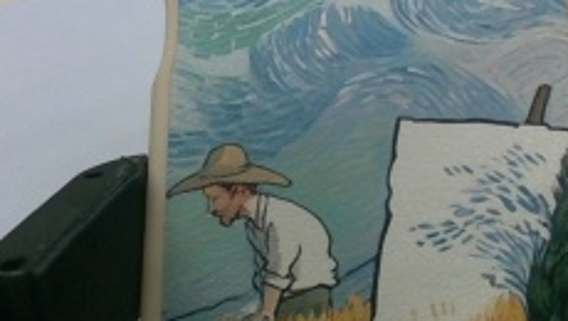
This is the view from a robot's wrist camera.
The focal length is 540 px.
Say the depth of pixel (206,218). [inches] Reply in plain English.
The range from the camera to pixel (206,218) is 3.2 inches.
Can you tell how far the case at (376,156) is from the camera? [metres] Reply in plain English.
The case at (376,156) is at a depth of 0.081 metres.
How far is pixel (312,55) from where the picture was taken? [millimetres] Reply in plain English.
From where the picture was taken, pixel (312,55) is about 84 millimetres away.
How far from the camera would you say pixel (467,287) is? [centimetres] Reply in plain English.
From where the picture was taken, pixel (467,287) is about 7.6 centimetres away.
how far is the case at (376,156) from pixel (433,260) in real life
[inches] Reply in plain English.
The segment joining pixel (433,260) and the case at (376,156) has a length of 0.7 inches.
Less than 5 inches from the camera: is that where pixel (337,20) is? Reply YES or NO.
YES
